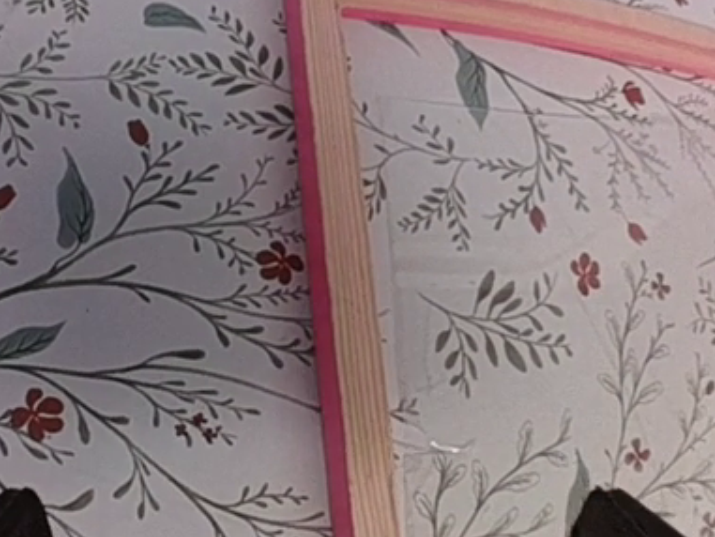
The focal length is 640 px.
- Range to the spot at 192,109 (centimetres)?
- about 20.8 cm
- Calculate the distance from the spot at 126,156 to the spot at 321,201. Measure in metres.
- about 0.066 m
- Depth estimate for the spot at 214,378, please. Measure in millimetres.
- about 192 mm
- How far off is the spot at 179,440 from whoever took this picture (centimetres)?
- about 18.3 cm
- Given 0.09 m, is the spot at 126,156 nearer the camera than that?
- no
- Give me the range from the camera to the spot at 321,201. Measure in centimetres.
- about 20.4 cm
